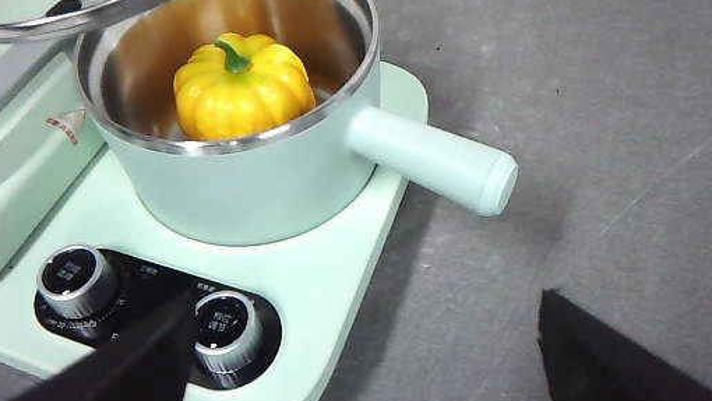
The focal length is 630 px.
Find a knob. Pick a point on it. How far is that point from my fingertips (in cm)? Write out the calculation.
Where the fingertips would meet: pixel (370, 313), depth: about 12.3 cm
Knob: pixel (77, 280), depth: about 31.1 cm
Ahead = object depth - fingertip depth = 31.1 - 12.3 = 18.8 cm
Right of the fingertips: about -14.3 cm
Down from the fingertips: about 2.8 cm
Distance = sqrt(ahead^2 + right^2 + down^2) = sqrt(18.8^2 + (-14.3)^2 + 2.8^2) = 23.8 cm
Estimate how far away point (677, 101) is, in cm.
47.1
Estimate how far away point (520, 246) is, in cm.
40.0
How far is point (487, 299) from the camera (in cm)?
37.7
